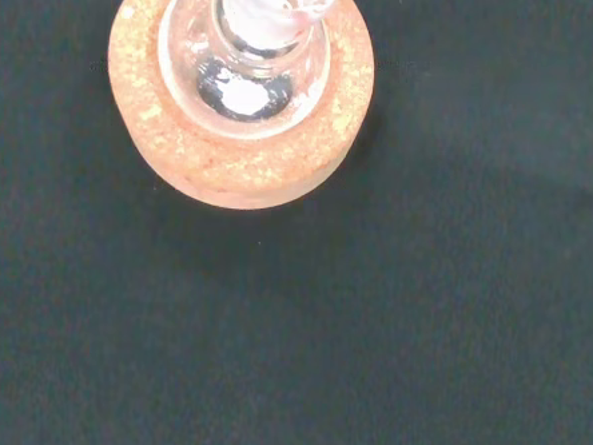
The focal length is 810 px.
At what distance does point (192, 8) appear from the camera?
0.237 metres

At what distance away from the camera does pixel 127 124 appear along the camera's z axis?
0.243m

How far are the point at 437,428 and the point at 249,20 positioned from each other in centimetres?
13.9

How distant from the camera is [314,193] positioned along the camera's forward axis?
0.883ft

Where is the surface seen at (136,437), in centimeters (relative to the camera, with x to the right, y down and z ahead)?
(-4.8, 6.5, 24.9)

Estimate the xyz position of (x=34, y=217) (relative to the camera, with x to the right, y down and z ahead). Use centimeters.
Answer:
(-8.1, -0.1, 26.0)

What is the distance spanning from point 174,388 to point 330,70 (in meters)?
0.108

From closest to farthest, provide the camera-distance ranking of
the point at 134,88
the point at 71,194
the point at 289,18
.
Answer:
the point at 289,18 < the point at 134,88 < the point at 71,194

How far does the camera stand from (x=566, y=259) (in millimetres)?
272

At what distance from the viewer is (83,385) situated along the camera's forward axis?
0.251 meters

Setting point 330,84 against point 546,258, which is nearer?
point 330,84

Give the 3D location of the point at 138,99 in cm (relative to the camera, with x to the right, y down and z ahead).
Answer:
(-4.5, -3.5, 24.1)

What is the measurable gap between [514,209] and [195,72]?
0.378ft

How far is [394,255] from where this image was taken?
0.267 meters

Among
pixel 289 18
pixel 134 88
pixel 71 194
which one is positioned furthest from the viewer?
pixel 71 194

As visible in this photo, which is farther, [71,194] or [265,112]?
[71,194]

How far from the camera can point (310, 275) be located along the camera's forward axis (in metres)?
0.264

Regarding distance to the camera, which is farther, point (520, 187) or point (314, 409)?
point (520, 187)

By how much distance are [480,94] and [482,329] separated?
8.1 cm

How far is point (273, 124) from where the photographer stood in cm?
24.3

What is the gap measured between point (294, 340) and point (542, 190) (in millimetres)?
100

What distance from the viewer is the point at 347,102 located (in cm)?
24.7
